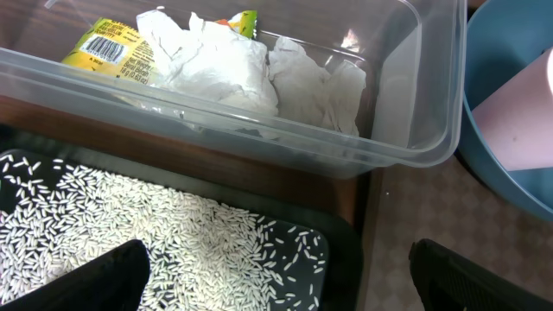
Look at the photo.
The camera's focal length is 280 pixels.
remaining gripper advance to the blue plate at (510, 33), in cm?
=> 20.6cm.
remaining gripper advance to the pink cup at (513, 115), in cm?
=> 9.9cm.
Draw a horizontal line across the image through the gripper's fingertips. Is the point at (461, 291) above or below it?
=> Below.
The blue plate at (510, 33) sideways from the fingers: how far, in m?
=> Right 0.211m.
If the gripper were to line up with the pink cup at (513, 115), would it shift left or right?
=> Right.
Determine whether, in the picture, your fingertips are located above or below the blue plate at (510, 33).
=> Below.
